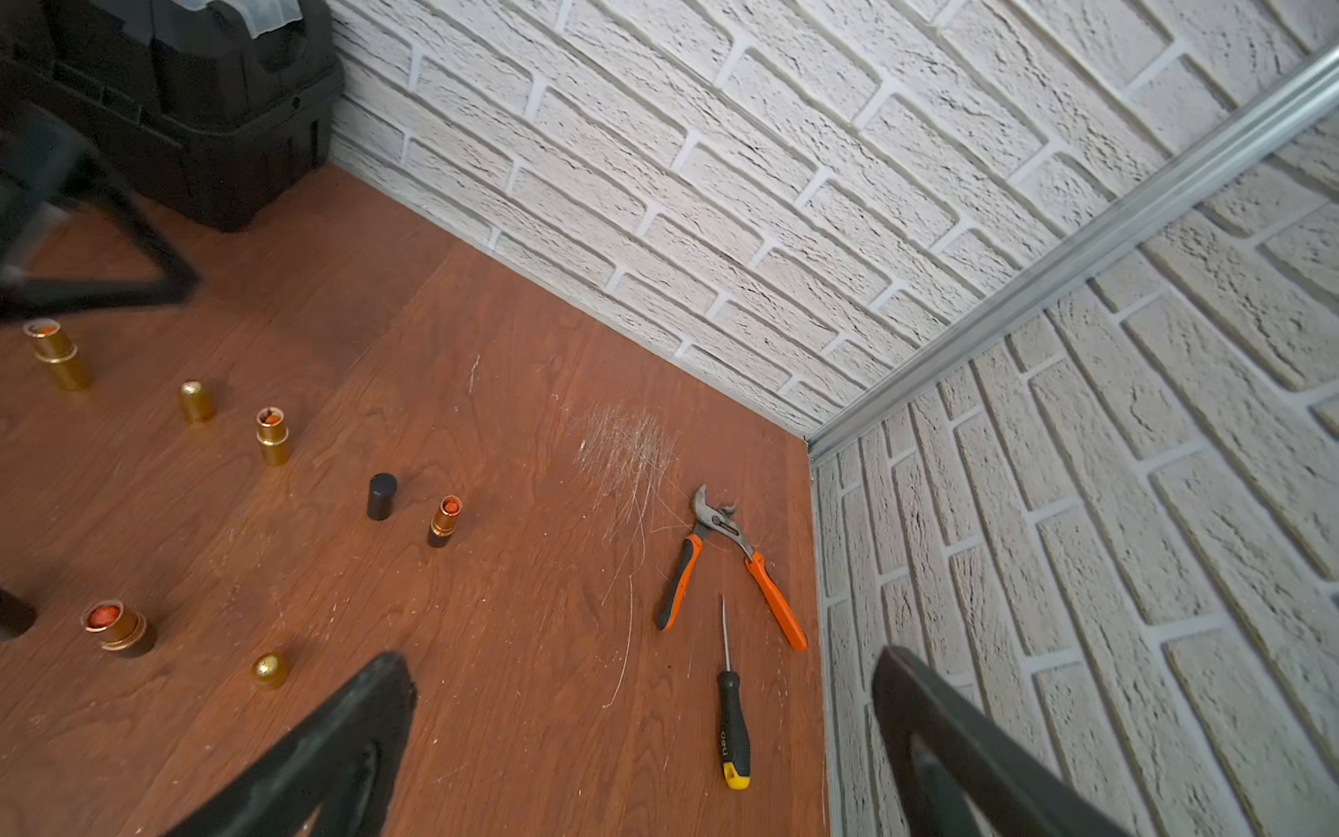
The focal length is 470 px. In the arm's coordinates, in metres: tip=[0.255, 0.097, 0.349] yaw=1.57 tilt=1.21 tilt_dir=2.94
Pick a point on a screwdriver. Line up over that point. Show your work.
Screwdriver: at (736, 768)
Going straight down, the gripper lands at: (417, 784)
Error right in the image: about 0.267 m
Error up in the image: about 0.019 m
Image right, in the arm's axes = (cos(yaw), sin(yaw)) = (cos(1.57), sin(1.57)) = (0.001, 1.000)
Image up, in the arm's axes = (-sin(yaw), cos(yaw)) = (-1.000, 0.001)
Move = error right * image right + error up * image up = 0.267 * (0.001, 1.000) + 0.019 * (-1.000, 0.001) = (-0.019, 0.267) m
Target = tip + move = (0.255, 0.097) + (-0.019, 0.267) = (0.236, 0.364) m
Length of the move = sqrt((-0.019)^2 + 0.267^2) = 0.268 m
Lined up to begin with (within 0.02 m)? 0.268 >= 0.02, so no
